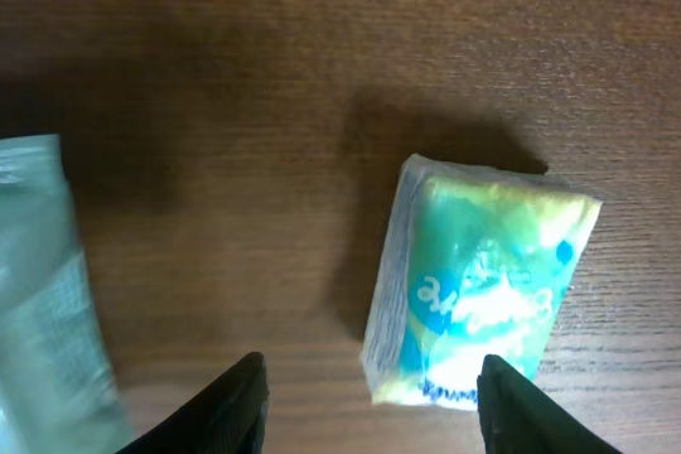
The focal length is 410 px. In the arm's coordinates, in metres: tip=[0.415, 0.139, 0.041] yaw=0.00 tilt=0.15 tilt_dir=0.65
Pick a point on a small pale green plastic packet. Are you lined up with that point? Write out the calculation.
Small pale green plastic packet: at (48, 410)
Going straight down, the gripper lands at: (354, 279)
Offset right in the image: about -0.086 m
Offset up in the image: about -0.021 m
Image right, in the arm's axes = (cos(yaw), sin(yaw)) = (cos(0.00), sin(0.00)) = (1.000, 0.000)
Image up, in the arm's axes = (-sin(yaw), cos(yaw)) = (0.000, 1.000)
Move = offset right * image right + offset up * image up = -0.086 * (1.000, 0.000) + (-0.021) * (0.000, 1.000) = (-0.086, -0.021) m
New position = tip + move = (0.415, 0.139) + (-0.086, -0.021) = (0.329, 0.118) m
Length of the move = sqrt((-0.086)^2 + (-0.021)^2) = 0.089 m
Lined up (within 0.02 m)? 0.089 >= 0.02, so no
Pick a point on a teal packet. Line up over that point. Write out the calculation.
Teal packet: at (491, 227)
Going straight down, the gripper lands at: (354, 279)
Offset right in the image: about 0.032 m
Offset up in the image: about 0.029 m
Image right, in the arm's axes = (cos(yaw), sin(yaw)) = (cos(0.00), sin(0.00)) = (1.000, 0.000)
Image up, in the arm's axes = (-sin(yaw), cos(yaw)) = (0.000, 1.000)
Move = offset right * image right + offset up * image up = 0.032 * (1.000, 0.000) + 0.029 * (0.000, 1.000) = (0.032, 0.029) m
New position = tip + move = (0.415, 0.139) + (0.032, 0.029) = (0.447, 0.168) m
Length of the move = sqrt(0.032^2 + 0.029^2) = 0.043 m
Lined up to begin with (within 0.02 m)? 0.043 >= 0.02, so no
